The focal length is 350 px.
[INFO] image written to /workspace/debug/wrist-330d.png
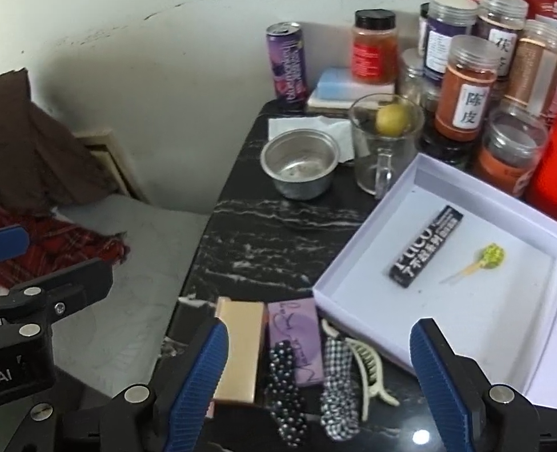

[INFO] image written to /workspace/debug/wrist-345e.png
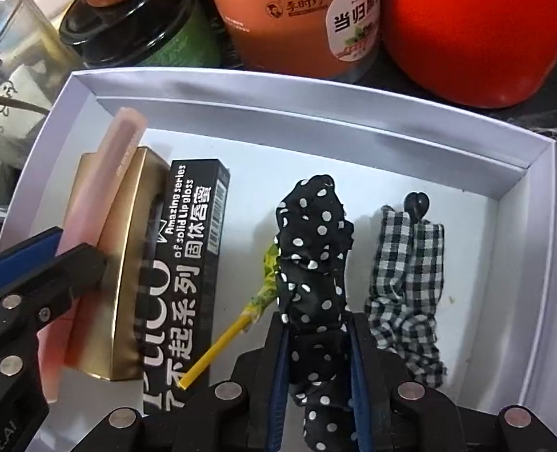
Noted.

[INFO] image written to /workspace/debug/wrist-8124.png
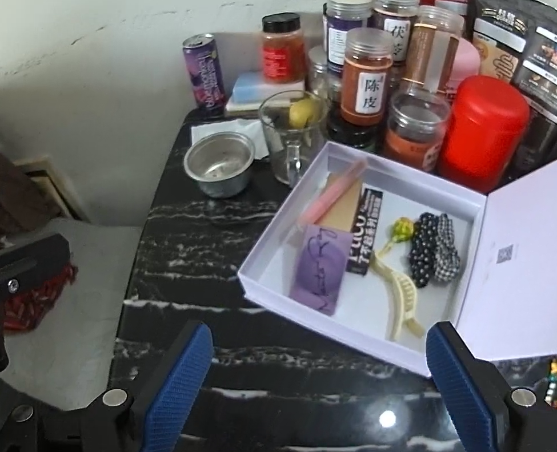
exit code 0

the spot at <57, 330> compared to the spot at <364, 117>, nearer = spot at <364, 117>
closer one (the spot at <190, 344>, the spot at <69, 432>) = spot at <69, 432>
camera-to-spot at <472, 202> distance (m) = 0.397
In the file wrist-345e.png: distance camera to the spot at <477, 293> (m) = 0.133
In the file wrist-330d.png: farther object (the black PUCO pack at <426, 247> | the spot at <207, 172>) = spot at <207, 172>
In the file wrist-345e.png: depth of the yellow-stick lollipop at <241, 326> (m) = 0.129
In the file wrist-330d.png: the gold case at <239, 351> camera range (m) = 0.315
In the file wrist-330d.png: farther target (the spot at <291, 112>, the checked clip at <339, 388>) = spot at <291, 112>
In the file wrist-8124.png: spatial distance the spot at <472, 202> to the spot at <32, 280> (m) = 0.448
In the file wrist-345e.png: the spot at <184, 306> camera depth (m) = 0.140
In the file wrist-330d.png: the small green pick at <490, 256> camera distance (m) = 0.339
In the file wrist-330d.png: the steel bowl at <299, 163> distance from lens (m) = 0.489
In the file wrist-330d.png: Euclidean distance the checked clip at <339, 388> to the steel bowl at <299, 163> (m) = 0.309
